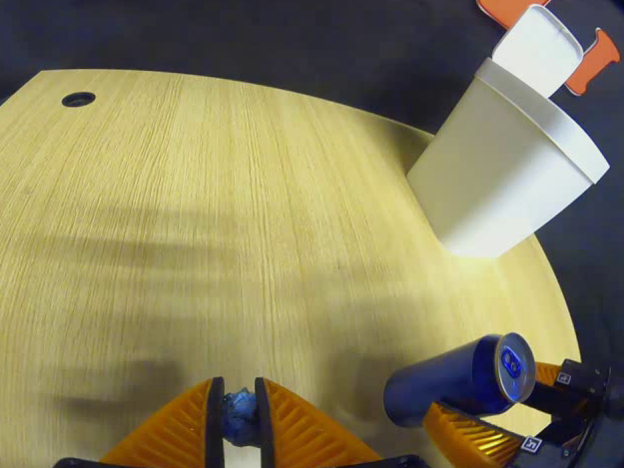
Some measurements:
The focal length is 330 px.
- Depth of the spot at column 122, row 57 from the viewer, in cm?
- The camera is 37.8 cm from the spot at column 122, row 57.
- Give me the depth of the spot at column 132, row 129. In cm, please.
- Estimated at 33.9 cm.
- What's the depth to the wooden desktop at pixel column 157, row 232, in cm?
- Its depth is about 26.4 cm.
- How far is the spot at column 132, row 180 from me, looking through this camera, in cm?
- I'd say 29.0 cm.
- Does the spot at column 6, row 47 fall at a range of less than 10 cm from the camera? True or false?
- false
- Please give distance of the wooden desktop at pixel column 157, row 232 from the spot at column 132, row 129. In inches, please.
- Looks like 7.5 in.
